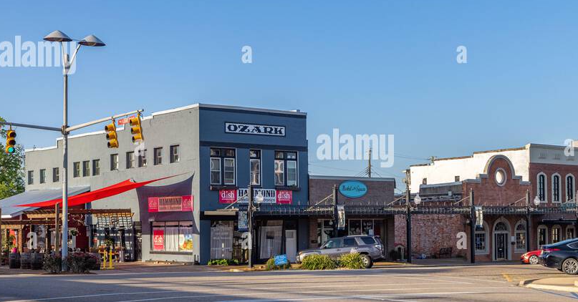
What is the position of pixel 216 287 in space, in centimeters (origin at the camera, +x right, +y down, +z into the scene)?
(-220, 417, 2304)

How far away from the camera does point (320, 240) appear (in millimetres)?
44111

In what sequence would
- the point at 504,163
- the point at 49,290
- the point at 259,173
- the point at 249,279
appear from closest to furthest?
the point at 49,290, the point at 249,279, the point at 259,173, the point at 504,163

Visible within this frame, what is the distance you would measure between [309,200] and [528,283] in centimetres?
2119

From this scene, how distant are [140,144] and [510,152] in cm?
2685

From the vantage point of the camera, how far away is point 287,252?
142 feet

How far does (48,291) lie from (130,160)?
27141 millimetres

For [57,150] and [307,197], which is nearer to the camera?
[307,197]

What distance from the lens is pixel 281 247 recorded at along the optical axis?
43139mm

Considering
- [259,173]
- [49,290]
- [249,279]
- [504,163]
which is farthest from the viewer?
[504,163]

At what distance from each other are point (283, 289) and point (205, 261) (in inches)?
808

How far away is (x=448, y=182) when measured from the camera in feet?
198

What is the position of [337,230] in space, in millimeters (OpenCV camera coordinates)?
(2650, 4308, 40689)

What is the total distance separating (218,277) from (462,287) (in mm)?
10664

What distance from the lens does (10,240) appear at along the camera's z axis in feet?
168

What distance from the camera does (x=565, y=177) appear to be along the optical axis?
55.2 meters

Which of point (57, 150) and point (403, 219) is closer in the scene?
point (403, 219)

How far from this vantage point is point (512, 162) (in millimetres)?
55097

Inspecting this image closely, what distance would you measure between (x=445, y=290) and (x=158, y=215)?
26.0m

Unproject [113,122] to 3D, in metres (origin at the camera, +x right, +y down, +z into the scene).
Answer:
(-7.08, -1.13, 31.27)

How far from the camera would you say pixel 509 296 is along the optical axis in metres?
18.9

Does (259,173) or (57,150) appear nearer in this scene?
(259,173)

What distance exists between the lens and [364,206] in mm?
42565
